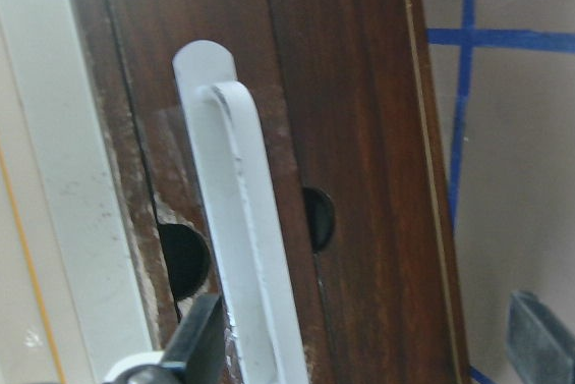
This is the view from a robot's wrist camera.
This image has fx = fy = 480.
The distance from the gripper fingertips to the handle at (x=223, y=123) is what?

10.8 centimetres

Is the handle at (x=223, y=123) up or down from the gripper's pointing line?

up

